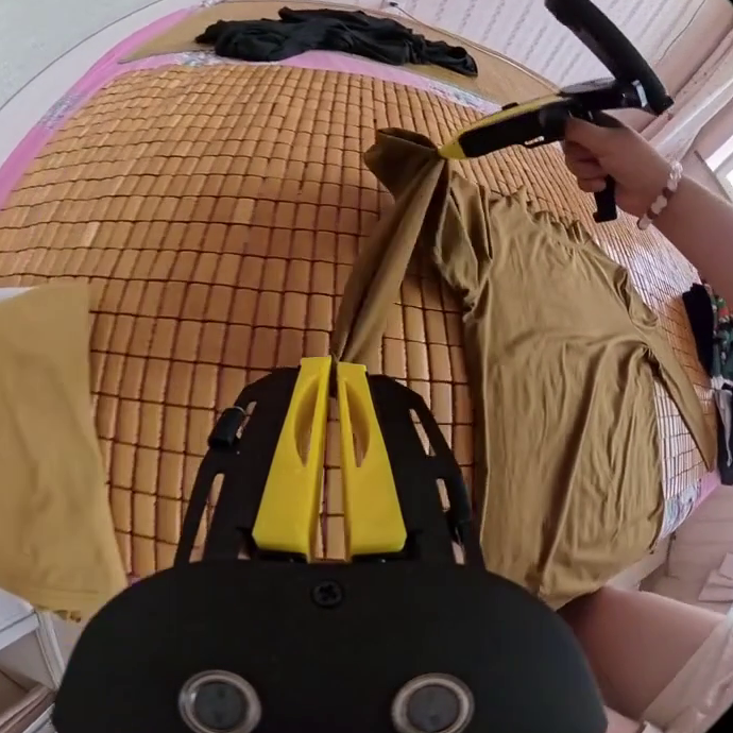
(1) Locate the brown long sleeve shirt and estimate the distance from the camera (cm).
Solution: (559,370), 42 centimeters
(2) Locate the bamboo mat and estimate the distance from the camera (cm).
Solution: (199,211), 34 centimeters
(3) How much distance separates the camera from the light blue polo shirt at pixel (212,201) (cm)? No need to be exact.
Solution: not in the image
(4) Which object lies further away from the lens, the spot at pixel (75,290) or the spot at pixel (184,157)?
Solution: the spot at pixel (184,157)
